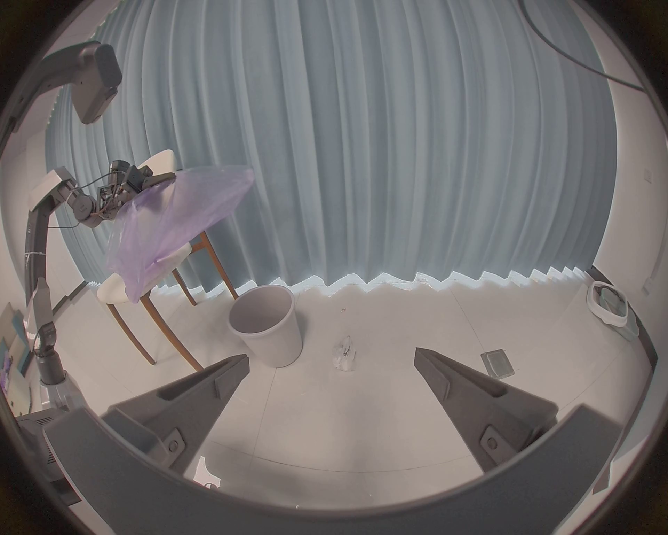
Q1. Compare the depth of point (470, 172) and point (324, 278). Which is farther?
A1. point (324, 278)

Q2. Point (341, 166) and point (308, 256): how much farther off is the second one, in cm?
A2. 28

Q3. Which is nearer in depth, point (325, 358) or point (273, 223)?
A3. point (325, 358)

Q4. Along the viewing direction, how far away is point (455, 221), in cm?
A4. 71

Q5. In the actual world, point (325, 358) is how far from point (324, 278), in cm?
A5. 42

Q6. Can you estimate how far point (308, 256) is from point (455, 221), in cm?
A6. 73

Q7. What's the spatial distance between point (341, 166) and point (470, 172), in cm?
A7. 54

